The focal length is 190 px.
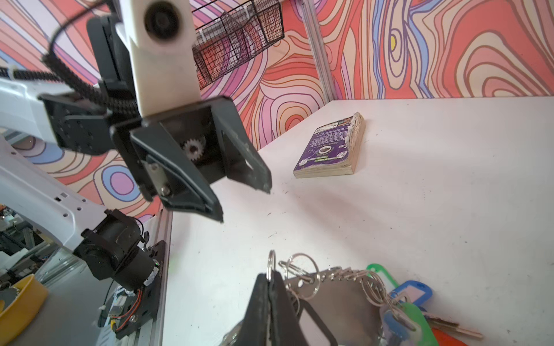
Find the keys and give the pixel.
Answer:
[322, 323]

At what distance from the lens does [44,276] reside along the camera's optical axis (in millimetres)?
650

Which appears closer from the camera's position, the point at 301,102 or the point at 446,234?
the point at 446,234

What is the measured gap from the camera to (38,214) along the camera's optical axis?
294mm

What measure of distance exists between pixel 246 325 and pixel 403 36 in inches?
26.14

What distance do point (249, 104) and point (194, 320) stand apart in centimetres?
60.2

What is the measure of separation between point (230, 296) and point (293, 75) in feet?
2.282

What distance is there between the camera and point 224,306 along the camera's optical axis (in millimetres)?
282

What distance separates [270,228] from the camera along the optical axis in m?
0.366

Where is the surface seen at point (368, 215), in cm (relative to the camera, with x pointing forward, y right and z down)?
(29.3, 15.6, 6.1)

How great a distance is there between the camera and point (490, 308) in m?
0.168

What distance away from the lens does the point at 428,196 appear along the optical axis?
27.3 centimetres

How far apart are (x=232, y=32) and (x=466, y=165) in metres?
0.622

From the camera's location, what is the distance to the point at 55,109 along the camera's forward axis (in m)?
0.203

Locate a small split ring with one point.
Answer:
(270,263)

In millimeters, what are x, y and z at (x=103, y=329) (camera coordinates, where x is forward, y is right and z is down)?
(353, -296, 268)

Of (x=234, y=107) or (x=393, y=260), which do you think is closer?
(x=234, y=107)

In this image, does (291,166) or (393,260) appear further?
(291,166)

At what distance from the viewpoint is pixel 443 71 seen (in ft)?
1.486
